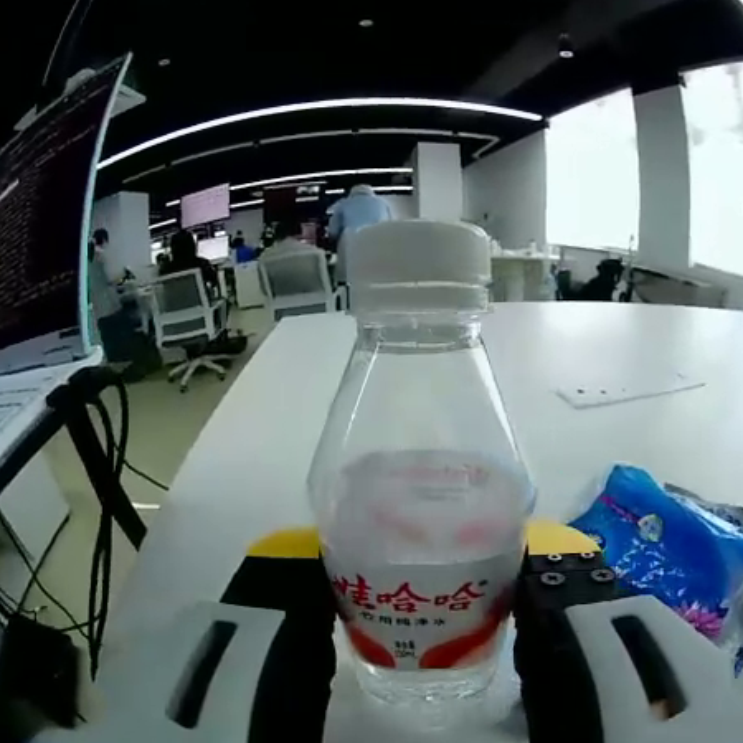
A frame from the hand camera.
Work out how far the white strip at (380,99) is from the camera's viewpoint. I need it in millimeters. 2926 millimeters.
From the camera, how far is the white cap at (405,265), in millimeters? 62 millimeters.
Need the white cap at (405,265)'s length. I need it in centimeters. 3 centimeters.
